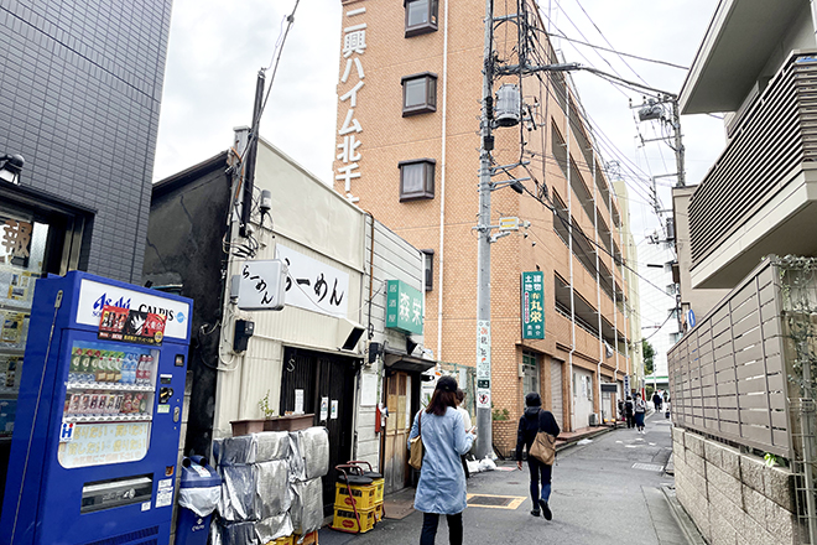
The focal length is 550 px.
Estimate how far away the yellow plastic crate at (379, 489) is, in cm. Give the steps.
Opposite edges: (378, 478), (379, 504)
Physical span ~ 38.6 cm
Apparent span = sqrt((379 - 378)**2 + (504 - 478)**2) = 26 px
Depth = focal length * physical span / apparent span = 550 * 38.6 / 26 = 816.5 cm
